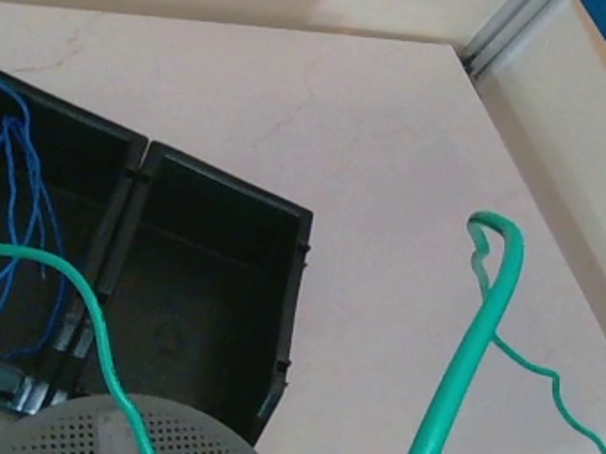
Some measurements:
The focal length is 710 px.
The distance between the camera and the surface at x=65, y=363 comes out to 378mm.
Between the surface at x=68, y=113 and the surface at x=565, y=197, the one lying at greater depth is the surface at x=565, y=197.
The z-distance from the camera to the surface at x=363, y=104 is 713mm.
The distance between the camera and the surface at x=111, y=399 comes out to 372mm.
